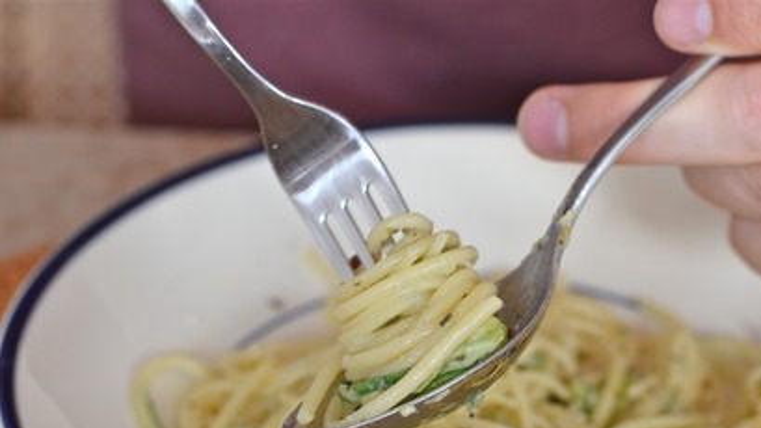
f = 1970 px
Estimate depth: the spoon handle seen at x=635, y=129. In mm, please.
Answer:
Approximately 421 millimeters
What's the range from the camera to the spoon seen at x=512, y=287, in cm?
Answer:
Approximately 42.9 centimeters
